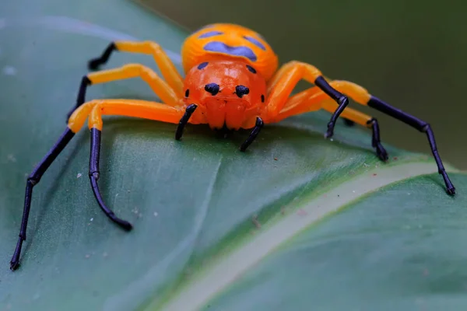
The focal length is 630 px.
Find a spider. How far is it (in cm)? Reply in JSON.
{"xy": [215, 98], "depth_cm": 4.3}
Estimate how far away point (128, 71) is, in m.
0.05
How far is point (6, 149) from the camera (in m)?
0.05
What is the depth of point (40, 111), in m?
0.05
